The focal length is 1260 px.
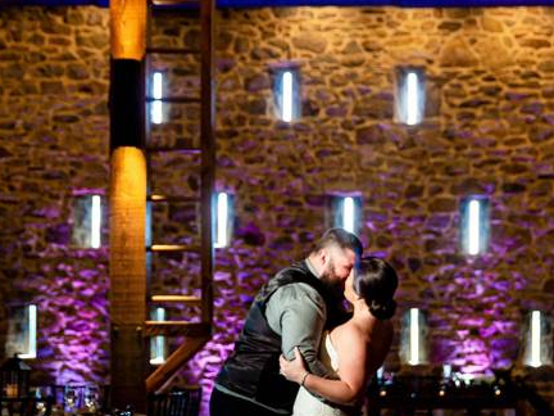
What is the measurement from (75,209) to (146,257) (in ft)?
14.8

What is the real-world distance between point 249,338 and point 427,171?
800cm

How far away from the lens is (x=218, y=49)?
13469mm

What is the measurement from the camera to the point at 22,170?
44.8ft

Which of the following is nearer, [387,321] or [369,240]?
[387,321]

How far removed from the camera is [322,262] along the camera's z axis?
5.34 m

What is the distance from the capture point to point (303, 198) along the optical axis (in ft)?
43.7

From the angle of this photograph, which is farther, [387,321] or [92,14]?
[92,14]

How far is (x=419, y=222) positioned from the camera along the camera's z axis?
517 inches

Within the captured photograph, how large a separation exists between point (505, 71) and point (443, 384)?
3.88m

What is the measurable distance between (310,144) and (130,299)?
4.55 meters

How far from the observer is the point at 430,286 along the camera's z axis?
13048 mm

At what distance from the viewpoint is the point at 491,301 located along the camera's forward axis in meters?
13.0

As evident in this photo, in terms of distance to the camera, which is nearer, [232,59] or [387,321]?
[387,321]

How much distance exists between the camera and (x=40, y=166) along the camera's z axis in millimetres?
13641

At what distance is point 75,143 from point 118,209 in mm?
4514

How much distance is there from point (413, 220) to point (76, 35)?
13.4 feet

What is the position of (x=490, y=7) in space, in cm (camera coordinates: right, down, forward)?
(224, -211, 1312)

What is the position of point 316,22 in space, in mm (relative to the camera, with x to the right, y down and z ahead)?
(417, -1956, 13367)

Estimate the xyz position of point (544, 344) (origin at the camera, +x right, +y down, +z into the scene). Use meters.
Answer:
(2.78, 1.42, 12.89)

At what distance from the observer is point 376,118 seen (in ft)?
43.4
